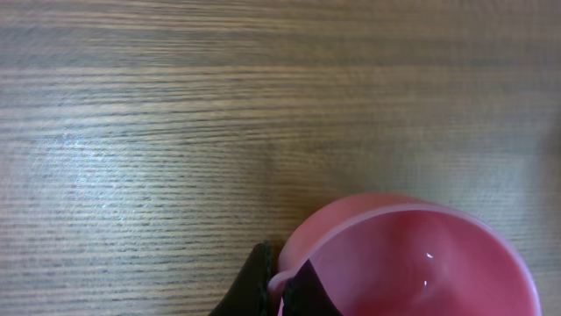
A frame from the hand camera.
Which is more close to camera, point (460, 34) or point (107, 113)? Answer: Point (107, 113).
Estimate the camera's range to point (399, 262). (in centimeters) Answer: Approximately 10.8 cm.
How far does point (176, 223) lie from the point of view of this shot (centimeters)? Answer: Approximately 10.5 cm.
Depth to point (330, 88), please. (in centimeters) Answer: Approximately 12.2 cm.
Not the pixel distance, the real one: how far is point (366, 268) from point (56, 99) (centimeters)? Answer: Approximately 13.1 cm.
